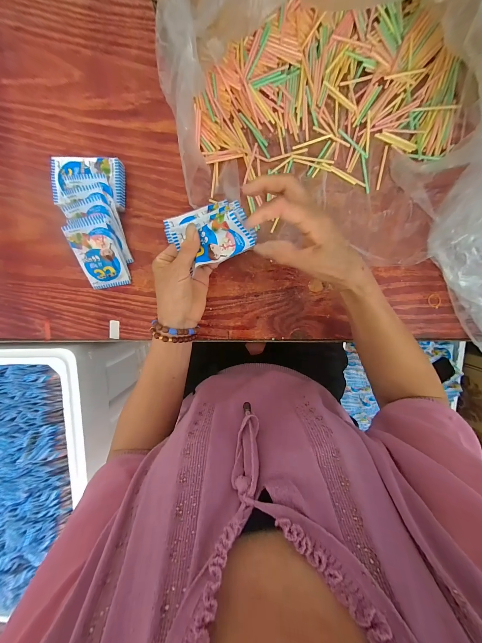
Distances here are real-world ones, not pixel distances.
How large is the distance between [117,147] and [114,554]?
504 mm

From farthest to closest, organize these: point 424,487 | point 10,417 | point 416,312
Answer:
1. point 10,417
2. point 416,312
3. point 424,487

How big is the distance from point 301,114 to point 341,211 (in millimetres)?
158

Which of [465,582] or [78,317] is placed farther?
[78,317]

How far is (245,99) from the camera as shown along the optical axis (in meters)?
0.36

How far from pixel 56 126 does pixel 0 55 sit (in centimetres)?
12.9

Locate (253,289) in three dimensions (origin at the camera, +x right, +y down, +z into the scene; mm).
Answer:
(21, -54, 407)

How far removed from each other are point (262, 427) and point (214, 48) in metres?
0.42

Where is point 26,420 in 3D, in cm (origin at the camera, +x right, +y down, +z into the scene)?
(-40.9, 18.9, 45.9)

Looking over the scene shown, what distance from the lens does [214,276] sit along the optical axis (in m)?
0.41

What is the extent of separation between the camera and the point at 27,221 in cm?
40.6

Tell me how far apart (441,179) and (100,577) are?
539 mm

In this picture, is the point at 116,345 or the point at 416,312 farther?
the point at 116,345

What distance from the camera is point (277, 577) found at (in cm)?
15.5

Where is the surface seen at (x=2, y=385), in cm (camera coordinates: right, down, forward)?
(-43.7, 11.7, 44.2)

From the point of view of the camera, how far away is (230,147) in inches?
14.60

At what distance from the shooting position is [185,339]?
12.40 inches

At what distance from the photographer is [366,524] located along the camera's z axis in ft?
0.55

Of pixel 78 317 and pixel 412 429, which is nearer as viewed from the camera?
pixel 412 429

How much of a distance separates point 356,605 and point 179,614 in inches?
4.00

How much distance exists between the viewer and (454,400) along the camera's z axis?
80.8 cm

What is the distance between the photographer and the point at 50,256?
409 mm

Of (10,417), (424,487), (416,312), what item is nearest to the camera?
(424,487)
